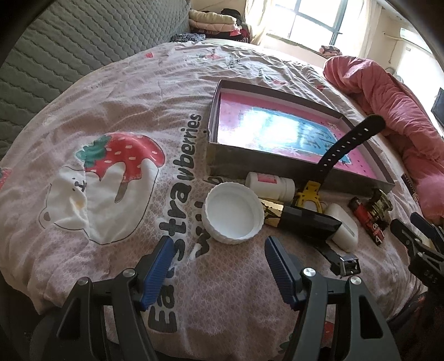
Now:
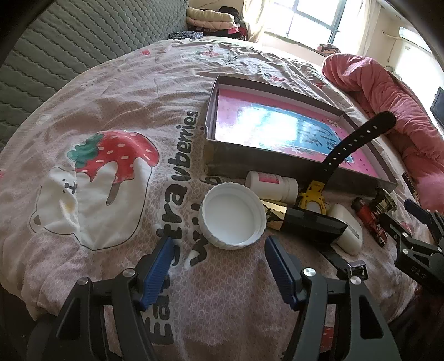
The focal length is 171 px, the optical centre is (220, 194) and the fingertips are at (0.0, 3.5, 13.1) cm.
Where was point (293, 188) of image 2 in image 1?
[290, 188]
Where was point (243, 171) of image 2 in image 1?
[243, 171]
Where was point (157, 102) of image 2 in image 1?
[161, 105]
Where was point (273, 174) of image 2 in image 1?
[271, 175]
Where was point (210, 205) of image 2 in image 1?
[212, 203]
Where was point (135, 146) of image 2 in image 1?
[142, 148]
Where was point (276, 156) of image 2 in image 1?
[275, 158]
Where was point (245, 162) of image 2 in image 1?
[245, 163]
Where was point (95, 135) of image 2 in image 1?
[102, 136]
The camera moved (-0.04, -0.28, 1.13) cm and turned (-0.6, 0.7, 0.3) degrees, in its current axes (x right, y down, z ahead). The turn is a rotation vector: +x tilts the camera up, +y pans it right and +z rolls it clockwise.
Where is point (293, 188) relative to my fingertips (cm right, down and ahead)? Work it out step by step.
Match in image 1: (290, 188)
Lens distortion: small
With the camera's turn undone = (290, 188) rotated by (0.6, -0.7, -0.3) degrees = (288, 186)
Shift in x = 288 - 293 = -5 px, too small to triangulate
Depth ≈ 14.6 cm
Right of the camera ≈ 6.7 cm
Down from the camera ≈ -0.5 cm
Offset = (right, down, depth) - fingertips = (6.7, -0.5, 14.6) - (0.0, 3.5, 13.1) = (6.7, -4.0, 1.5) cm
Between the fingers? no
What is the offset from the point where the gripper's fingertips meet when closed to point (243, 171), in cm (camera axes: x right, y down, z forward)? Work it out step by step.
Match in image 1: (243, 171)
Lens distortion: small
With the camera's turn undone = (243, 171) rotated by (0.6, -0.7, -0.3) degrees = (241, 169)
Shift in x = 241 - 243 = -2 px, too small to triangulate
Depth ≈ 15.6 cm
Right of the camera = (x - centre x) × depth / focal length = (243 - 220) × 15.6 / 171 = 2.1 cm
Down from the camera = (y - centre y) × depth / focal length = (171 - 194) × 15.6 / 171 = -2.1 cm
Offset = (right, down, depth) - fingertips = (2.1, -2.1, 15.6) - (0.0, 3.5, 13.1) = (2.1, -5.6, 2.5) cm
Between the fingers? no
